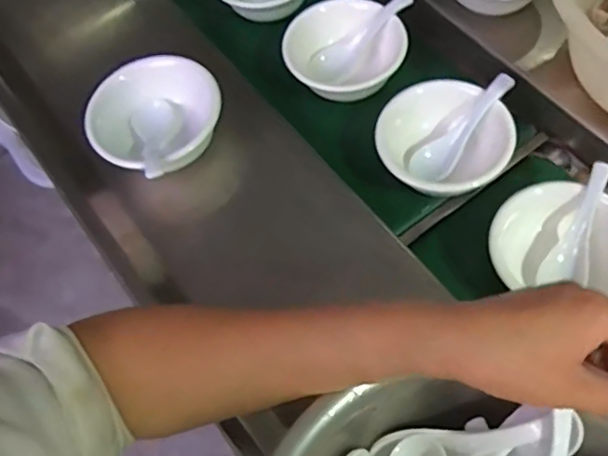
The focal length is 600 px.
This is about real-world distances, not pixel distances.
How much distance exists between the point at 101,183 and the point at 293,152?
194 mm

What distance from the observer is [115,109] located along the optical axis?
0.561 metres

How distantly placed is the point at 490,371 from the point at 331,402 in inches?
3.51

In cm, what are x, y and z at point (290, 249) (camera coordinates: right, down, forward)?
(-0.9, 1.9, 49.0)

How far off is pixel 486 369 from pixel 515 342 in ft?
0.062

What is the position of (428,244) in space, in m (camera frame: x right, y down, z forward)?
(0.109, 0.015, 0.512)

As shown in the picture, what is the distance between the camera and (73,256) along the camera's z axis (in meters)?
1.631

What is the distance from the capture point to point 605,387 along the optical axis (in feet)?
0.931

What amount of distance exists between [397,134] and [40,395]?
1.215ft

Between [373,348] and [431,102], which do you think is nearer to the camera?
[373,348]

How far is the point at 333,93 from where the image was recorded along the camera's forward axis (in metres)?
0.584

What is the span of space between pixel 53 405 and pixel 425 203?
362 mm

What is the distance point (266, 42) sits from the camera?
26.52 inches

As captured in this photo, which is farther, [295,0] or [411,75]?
[295,0]

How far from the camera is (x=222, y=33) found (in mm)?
715

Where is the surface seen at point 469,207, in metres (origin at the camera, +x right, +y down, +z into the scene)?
(0.148, -0.016, 0.525)

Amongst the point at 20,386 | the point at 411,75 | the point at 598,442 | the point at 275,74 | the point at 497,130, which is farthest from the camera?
the point at 275,74

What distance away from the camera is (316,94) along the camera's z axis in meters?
0.591

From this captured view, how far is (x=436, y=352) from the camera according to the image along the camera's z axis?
0.285m

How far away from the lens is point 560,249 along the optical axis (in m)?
0.459

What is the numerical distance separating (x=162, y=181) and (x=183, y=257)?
0.071 m

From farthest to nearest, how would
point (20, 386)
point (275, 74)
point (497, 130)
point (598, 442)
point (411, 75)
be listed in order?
point (275, 74), point (411, 75), point (497, 130), point (598, 442), point (20, 386)
